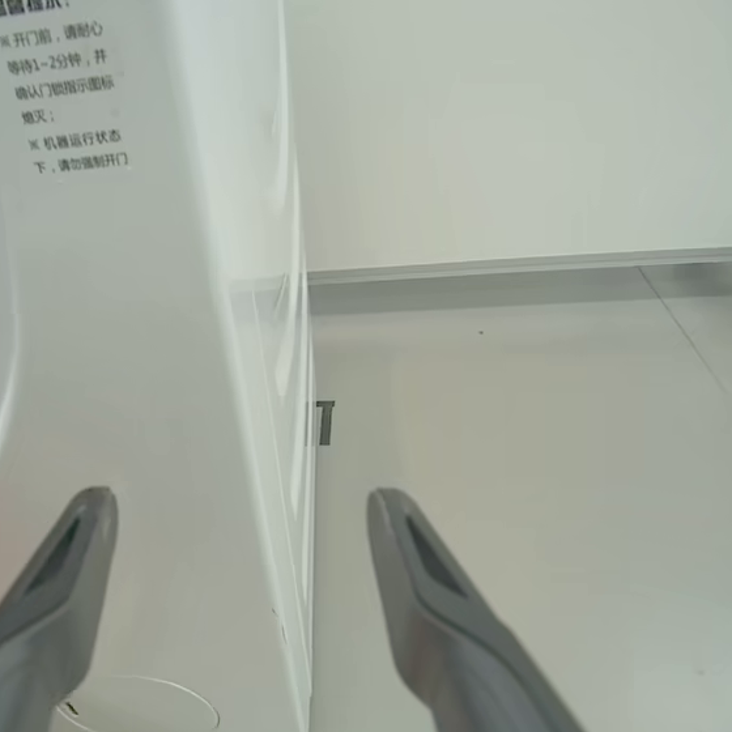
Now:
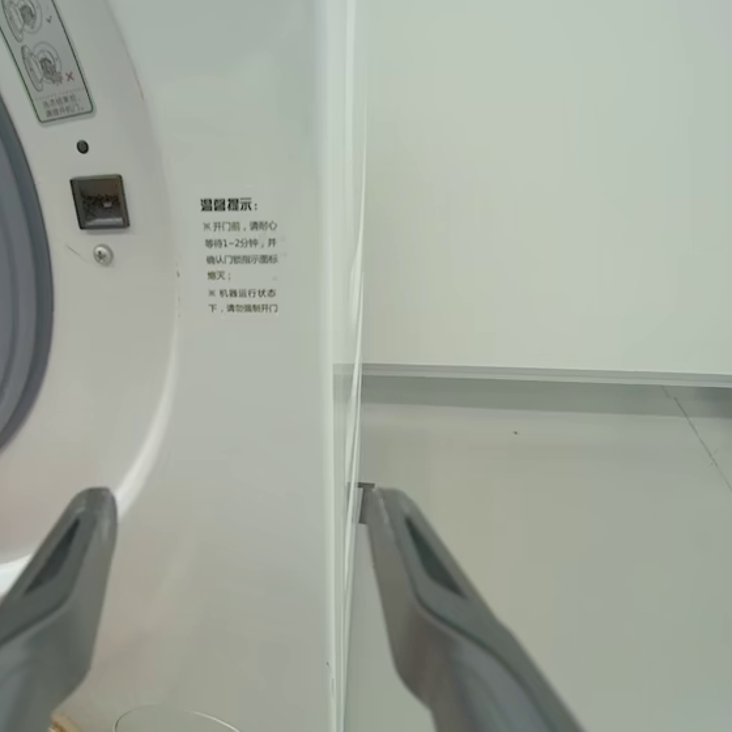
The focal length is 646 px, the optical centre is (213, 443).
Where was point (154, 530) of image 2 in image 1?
[49, 484]
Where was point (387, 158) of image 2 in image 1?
[319, 29]
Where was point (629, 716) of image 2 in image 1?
[616, 624]
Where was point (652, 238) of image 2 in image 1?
[618, 99]
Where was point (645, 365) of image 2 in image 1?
[614, 245]
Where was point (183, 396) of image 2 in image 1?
[32, 303]
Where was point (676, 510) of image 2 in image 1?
[654, 398]
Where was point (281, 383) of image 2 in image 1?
[155, 271]
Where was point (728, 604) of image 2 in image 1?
[714, 494]
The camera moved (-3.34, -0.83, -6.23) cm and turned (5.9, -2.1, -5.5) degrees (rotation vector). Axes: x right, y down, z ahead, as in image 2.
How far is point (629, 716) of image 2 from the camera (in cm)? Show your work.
Same point in image 1: (616, 624)
Lens distortion: too large to triangulate
Estimated depth ≈ 51.6 cm
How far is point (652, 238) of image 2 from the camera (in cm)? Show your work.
Same point in image 1: (618, 99)
Lens distortion: too large to triangulate
Estimated depth ≈ 72.0 cm
